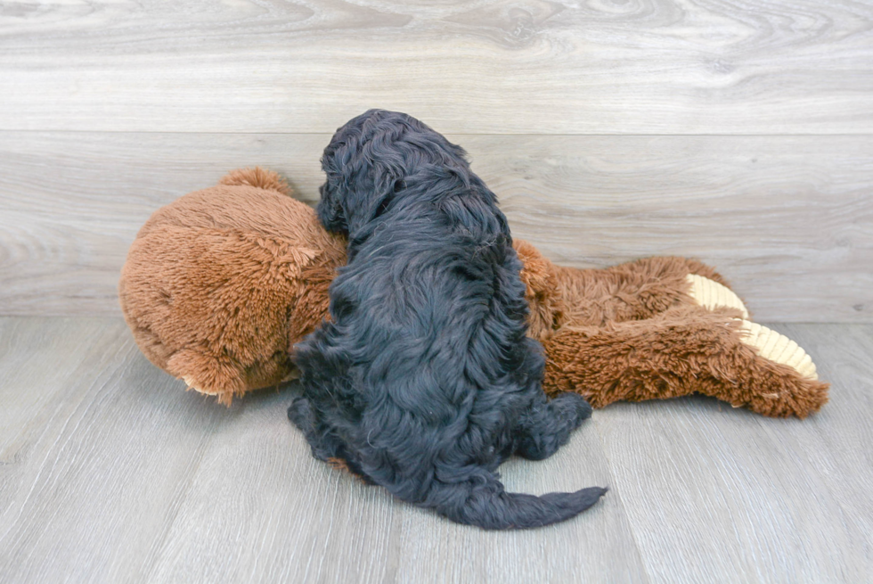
Need the farther of the black curly-haired puppy at <427, 334> and pixel <15, 234> from the camera.
(1) pixel <15, 234>
(2) the black curly-haired puppy at <427, 334>

(1)

Estimate the camera's range to pixel <793, 93>.
(1) 27.5 inches
(2) 13.7 inches
(3) 55.3 inches
(4) 6.8 inches

(1)

Is pixel <616, 74> less than 57 inches from the camera?
(1) Yes
(2) No

(1)

What's the z-distance of pixel <281, 472> from the camera?
(1) 173.3 inches
(2) 89.0 inches
(3) 23.5 inches
(4) 45.7 inches

(3)

What's the 3D distance pixel <15, 234> to the black curly-haired puppy at <427, 334>?
(1) 9.4 inches
(2) 17.5 inches

(2)

